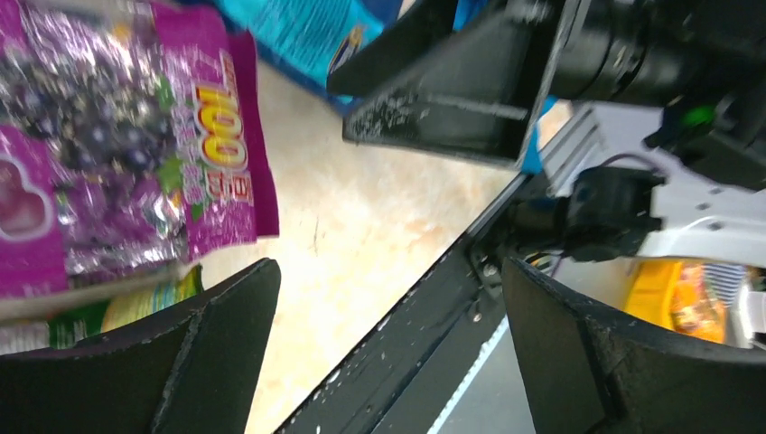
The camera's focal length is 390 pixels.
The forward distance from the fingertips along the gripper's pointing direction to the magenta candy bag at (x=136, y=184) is 50 mm.
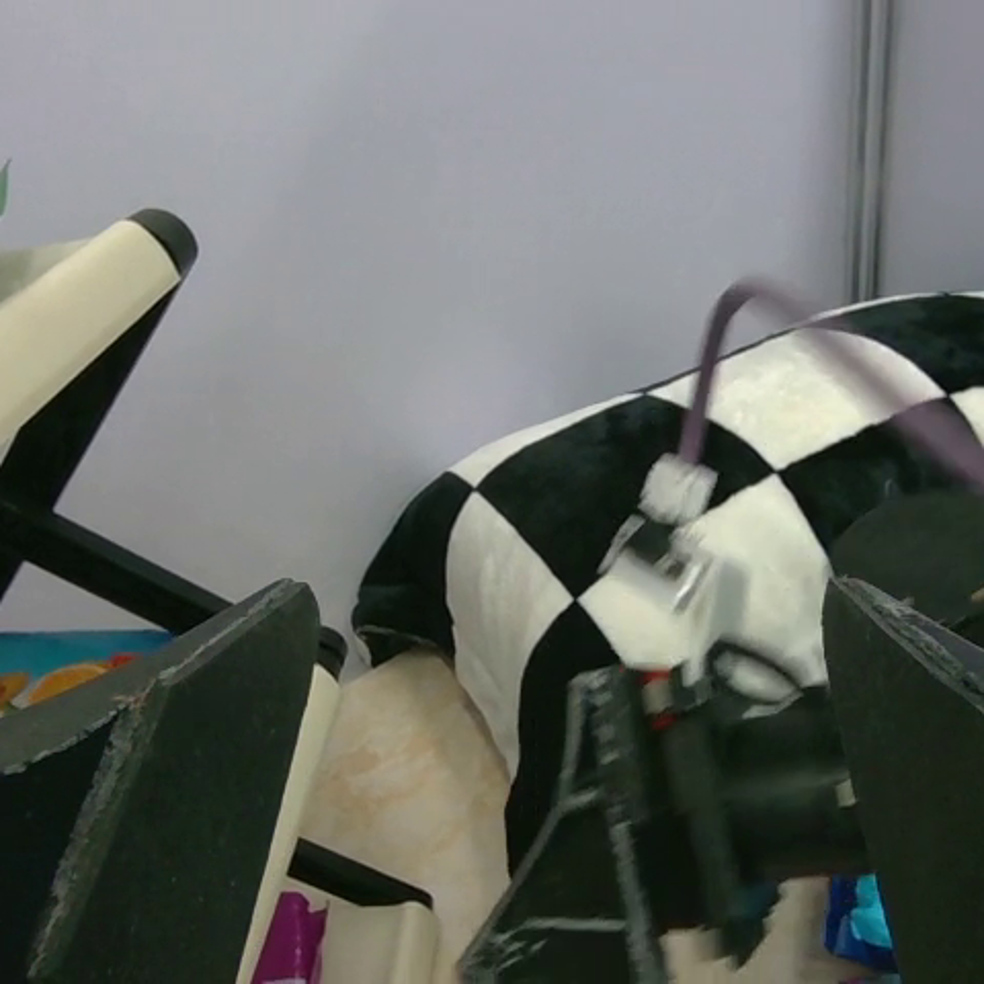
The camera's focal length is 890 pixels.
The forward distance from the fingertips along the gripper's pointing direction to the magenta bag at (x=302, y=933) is 41 mm.
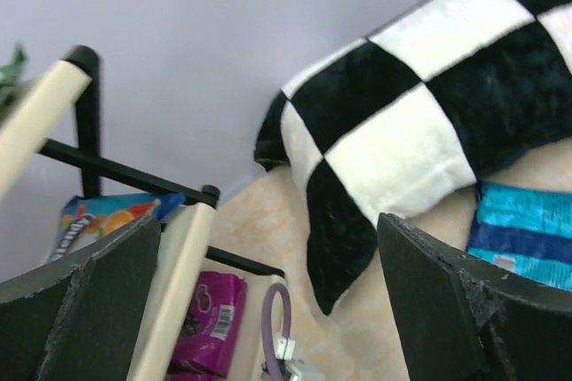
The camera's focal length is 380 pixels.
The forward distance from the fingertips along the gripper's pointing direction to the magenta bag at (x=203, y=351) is 56 mm.
